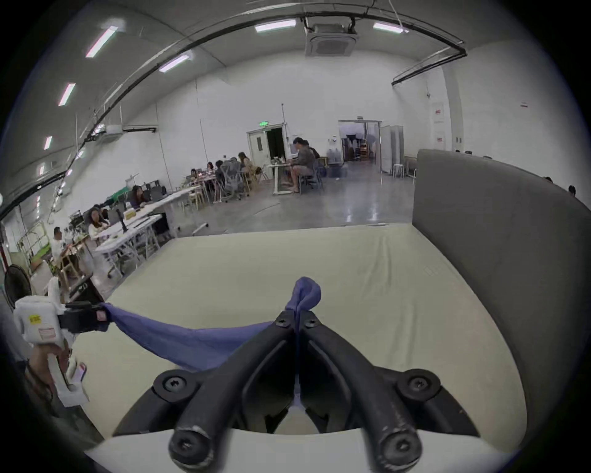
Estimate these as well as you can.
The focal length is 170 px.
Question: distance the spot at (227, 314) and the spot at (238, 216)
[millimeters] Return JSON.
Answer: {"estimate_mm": 2878}

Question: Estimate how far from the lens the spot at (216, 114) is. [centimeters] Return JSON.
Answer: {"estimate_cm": 539.1}

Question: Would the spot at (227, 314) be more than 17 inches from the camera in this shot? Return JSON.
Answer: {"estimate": true}

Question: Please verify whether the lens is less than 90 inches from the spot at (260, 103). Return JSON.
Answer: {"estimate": false}

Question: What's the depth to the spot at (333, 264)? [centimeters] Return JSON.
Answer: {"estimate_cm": 78.9}

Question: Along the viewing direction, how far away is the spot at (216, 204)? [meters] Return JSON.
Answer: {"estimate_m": 4.434}

